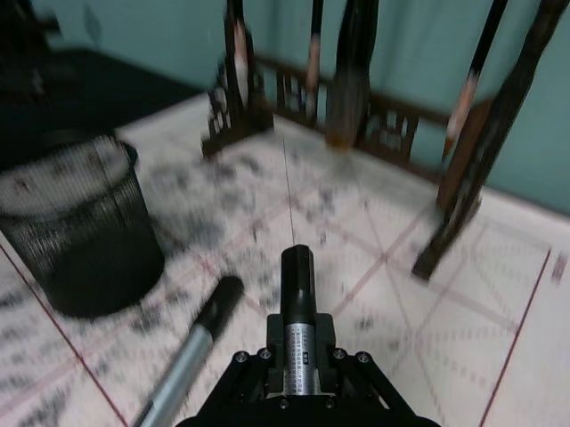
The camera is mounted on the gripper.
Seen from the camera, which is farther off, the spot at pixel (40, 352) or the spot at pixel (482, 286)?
The spot at pixel (482, 286)
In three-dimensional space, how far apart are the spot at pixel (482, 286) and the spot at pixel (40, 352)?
30.3 centimeters
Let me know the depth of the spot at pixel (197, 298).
25.0 centimeters
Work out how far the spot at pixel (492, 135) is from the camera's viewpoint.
21.8 centimeters
